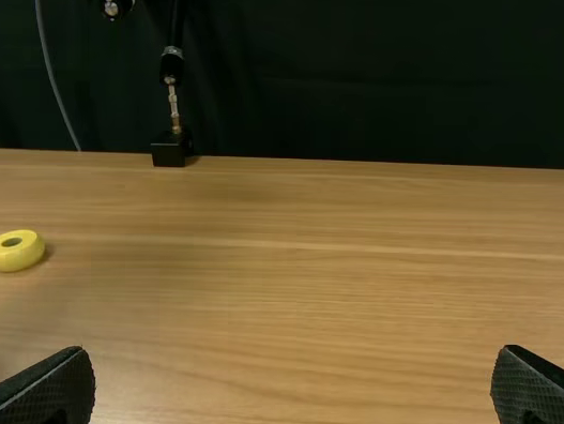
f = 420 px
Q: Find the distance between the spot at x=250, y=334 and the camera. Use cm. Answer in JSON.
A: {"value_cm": 31.5}
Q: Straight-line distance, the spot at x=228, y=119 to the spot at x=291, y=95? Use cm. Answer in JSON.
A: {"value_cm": 11.4}
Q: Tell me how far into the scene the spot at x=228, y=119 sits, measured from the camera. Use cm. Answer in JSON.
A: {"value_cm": 70.3}
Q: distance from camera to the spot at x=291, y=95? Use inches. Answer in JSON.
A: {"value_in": 26.4}
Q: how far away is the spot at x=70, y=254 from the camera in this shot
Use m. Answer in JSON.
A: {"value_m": 0.412}
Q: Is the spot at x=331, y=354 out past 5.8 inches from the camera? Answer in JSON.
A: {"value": true}
